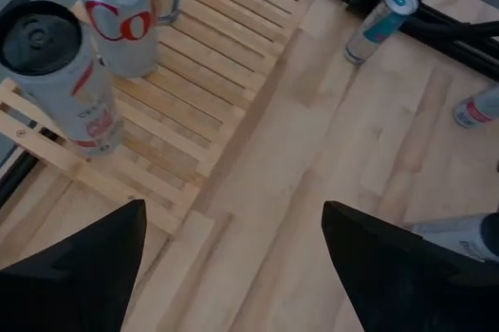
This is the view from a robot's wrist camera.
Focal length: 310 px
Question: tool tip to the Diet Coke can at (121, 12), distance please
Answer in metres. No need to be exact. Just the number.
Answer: 0.23

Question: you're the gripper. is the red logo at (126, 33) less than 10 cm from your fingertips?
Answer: nope

